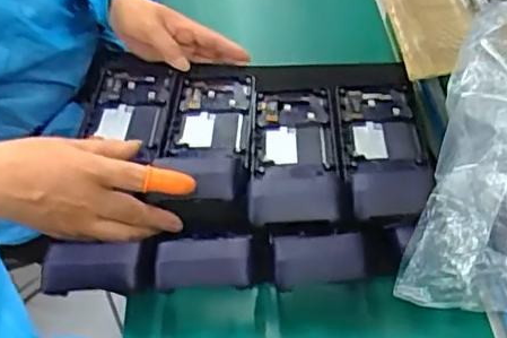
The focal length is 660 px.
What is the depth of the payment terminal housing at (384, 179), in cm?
62.6
